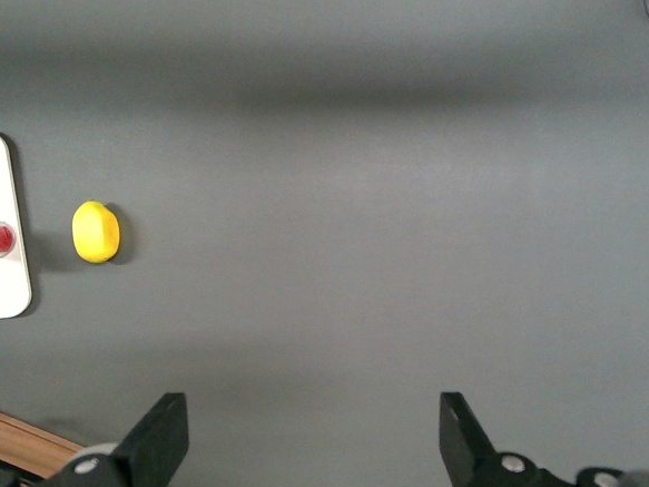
[INFO] the surface at (x=356, y=190) z distance from camera: 58.0 centimeters
[INFO] the surface at (x=356, y=190) to the surface at (x=421, y=40) dist: 20.2 centimeters
[INFO] distance camera to the surface at (x=518, y=401): 60.9 centimeters
[INFO] the surface at (x=518, y=401) distance from the surface at (x=117, y=281): 57.2 centimeters
